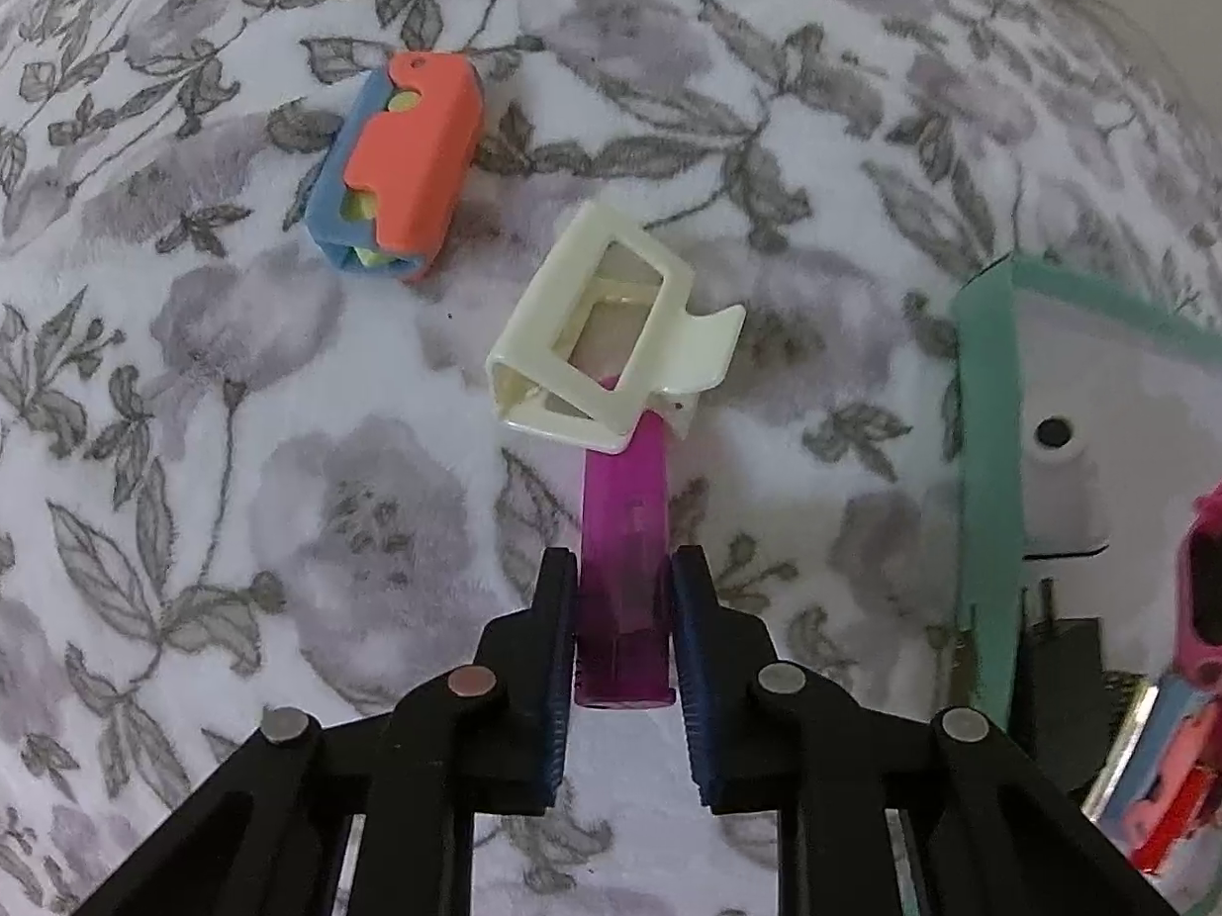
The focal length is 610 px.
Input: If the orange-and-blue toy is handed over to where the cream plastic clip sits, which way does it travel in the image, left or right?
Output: right
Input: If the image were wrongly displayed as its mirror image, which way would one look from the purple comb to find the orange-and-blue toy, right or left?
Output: right
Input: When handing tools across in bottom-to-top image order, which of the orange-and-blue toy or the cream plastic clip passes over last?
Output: the orange-and-blue toy
